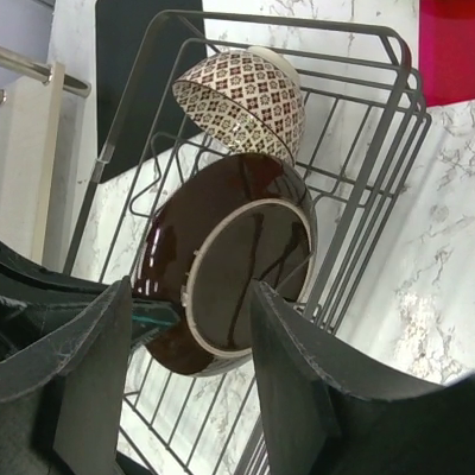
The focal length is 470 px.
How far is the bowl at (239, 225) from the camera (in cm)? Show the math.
True span ≈ 14.5 cm
Edges: (148, 348), (297, 174)
Span in pixels = sqrt((297 - 148)^2 + (348 - 174)^2) = 229 px
Distance = focal length * true span / span in pixels = 470 * 14.5 / 229 = 29.8 cm
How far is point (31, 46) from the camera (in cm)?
84.7
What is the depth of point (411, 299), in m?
0.332
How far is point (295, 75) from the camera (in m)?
0.348
